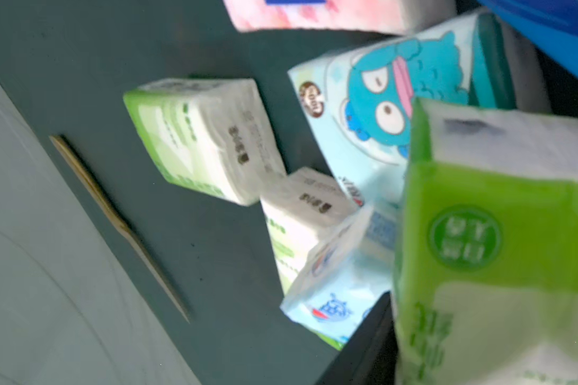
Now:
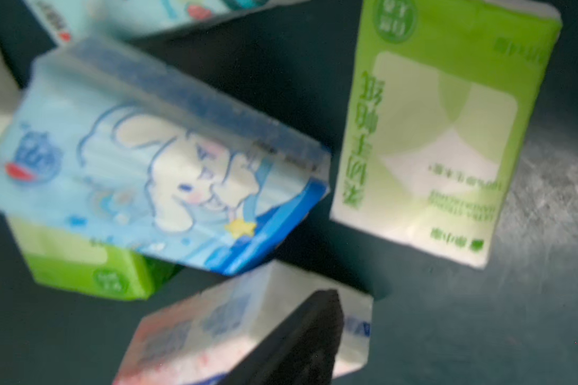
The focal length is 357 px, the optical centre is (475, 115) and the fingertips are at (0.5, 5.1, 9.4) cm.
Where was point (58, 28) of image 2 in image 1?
[353, 195]
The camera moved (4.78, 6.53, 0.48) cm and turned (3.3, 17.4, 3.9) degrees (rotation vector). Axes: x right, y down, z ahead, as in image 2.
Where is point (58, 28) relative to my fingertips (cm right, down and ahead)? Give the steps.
Match in image 1: (353, 195)
Lens distortion: small
Corrected for the turn = (353, 195) rotated by (-3.3, -17.4, -3.9) degrees = (218, 247)
Shift in y = 247 - 28 = 219 px
Pixels from centre = 247 - 115 = 132 px
Depth = (focal length * move down - pixels from centre * move ahead) / shift = (357 * 6.53 - 132 * 0.48) / 219 = (2331.21 - 63.36) / 219 = 2267.85 / 219 = 10.4 cm
Right of the camera = (x - centre x) * depth / focal length = (58 - 475) * 10.4 / 357 = -12.1 cm
Down from the camera = (y - centre y) * depth / focal length = (28 - 115) * 10.4 / 357 = -2.5 cm
From the fingertips = (right, down, depth) - fingertips = (-12.1, -2.5, 10.4) - (0.5, 5.1, 9.4) = (-12.6, -7.6, 1.0) cm
Between the fingers? no
